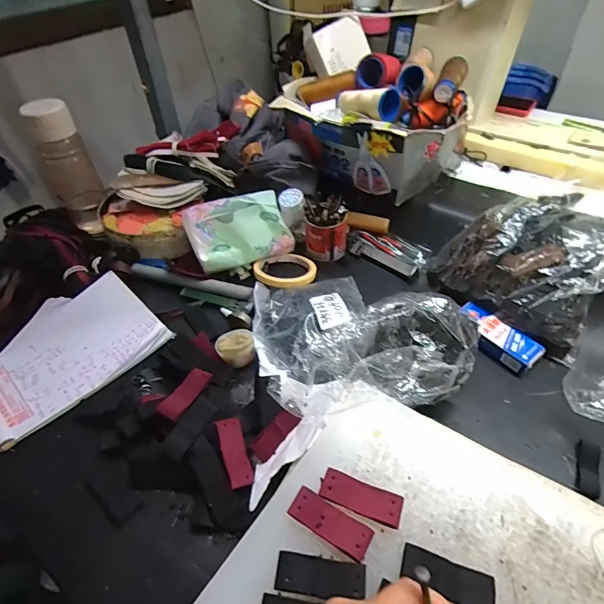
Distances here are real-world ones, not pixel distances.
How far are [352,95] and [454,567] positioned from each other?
58.2 cm

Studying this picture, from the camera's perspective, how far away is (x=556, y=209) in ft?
1.545

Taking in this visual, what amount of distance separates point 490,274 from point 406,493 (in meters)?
0.301

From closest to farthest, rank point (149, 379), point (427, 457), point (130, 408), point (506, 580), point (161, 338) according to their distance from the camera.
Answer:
point (506, 580) < point (427, 457) < point (130, 408) < point (149, 379) < point (161, 338)

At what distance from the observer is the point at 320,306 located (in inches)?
19.08

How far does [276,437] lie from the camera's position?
40.1cm

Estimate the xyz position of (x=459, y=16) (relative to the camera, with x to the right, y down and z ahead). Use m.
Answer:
(0.266, -0.481, 0.648)

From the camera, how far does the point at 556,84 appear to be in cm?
159.7

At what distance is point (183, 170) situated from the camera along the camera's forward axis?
65.8 cm

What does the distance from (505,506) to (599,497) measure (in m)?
0.118

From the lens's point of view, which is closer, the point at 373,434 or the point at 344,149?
the point at 373,434

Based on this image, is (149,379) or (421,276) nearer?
(149,379)

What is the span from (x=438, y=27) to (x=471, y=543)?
77.2 cm

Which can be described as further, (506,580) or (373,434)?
(373,434)

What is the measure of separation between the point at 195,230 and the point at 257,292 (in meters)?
0.134

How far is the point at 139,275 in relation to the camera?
1.906 feet

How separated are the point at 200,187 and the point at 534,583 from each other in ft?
2.065

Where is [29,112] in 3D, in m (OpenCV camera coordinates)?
(-0.379, -0.263, 0.535)

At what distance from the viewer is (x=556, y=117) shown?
79.6 centimetres

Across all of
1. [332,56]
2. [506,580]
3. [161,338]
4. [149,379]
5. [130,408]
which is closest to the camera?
[506,580]

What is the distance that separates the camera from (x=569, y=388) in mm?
416

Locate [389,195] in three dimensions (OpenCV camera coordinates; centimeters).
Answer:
(13.5, -16.3, 59.1)

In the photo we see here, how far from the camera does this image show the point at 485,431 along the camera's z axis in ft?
1.384
